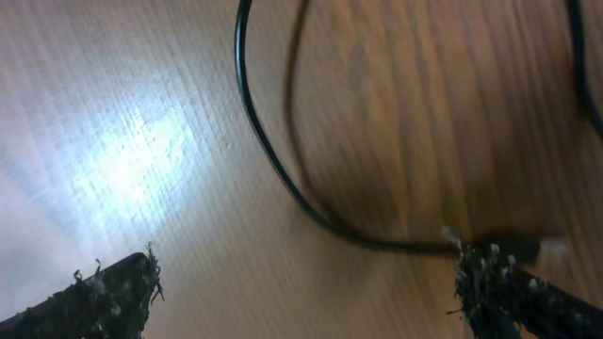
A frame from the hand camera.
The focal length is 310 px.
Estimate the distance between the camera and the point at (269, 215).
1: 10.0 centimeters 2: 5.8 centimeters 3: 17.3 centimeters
3: 17.3 centimeters
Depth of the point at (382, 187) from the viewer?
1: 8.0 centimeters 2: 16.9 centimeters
2: 16.9 centimeters
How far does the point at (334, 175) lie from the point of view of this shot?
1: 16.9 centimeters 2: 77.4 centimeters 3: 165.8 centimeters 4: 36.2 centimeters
1: 16.9 centimeters
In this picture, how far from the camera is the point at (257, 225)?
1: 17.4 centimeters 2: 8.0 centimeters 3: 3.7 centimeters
1: 17.4 centimeters
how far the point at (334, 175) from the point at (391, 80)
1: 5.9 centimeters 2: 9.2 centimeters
1: 5.9 centimeters
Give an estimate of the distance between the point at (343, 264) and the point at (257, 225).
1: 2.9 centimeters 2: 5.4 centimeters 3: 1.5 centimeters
2: 5.4 centimeters
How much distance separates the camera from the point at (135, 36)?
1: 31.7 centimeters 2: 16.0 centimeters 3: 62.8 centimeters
2: 16.0 centimeters
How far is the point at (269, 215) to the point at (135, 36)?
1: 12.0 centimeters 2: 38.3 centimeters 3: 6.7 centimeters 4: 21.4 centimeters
1: 12.0 centimeters
